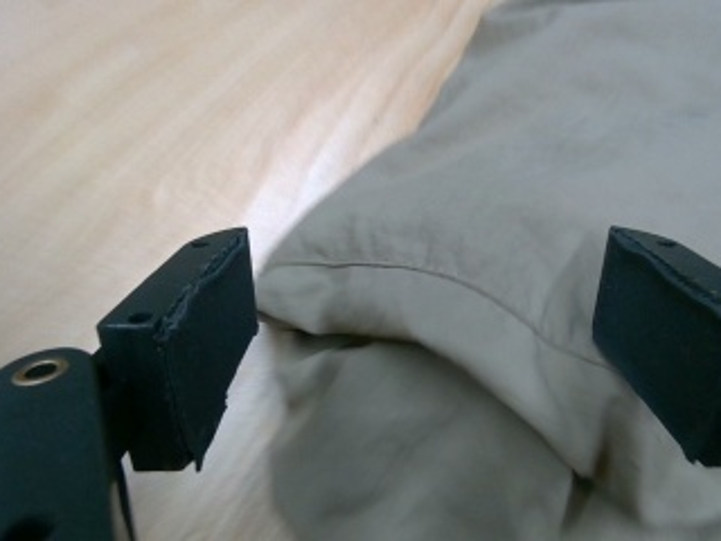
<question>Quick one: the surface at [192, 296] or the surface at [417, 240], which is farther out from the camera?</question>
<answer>The surface at [417, 240] lies farther out.</answer>
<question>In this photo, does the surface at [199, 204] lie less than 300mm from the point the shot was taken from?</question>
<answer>Yep</answer>
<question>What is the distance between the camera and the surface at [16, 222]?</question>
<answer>Its depth is about 187mm.</answer>
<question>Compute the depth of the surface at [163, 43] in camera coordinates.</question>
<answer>Estimated at 237mm.</answer>
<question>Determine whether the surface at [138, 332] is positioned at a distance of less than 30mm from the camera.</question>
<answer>Nope</answer>
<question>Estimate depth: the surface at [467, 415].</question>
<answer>133mm, roughly.</answer>
